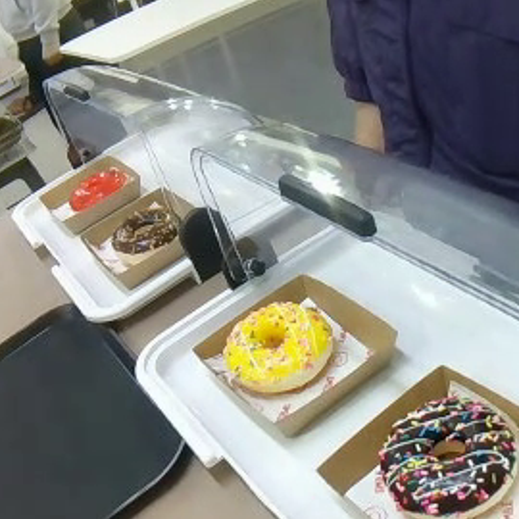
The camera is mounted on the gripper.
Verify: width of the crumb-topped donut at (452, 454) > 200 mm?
no
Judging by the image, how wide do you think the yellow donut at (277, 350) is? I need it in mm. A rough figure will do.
90
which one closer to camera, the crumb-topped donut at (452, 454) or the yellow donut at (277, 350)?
crumb-topped donut
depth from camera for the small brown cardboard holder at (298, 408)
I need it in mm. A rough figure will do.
542
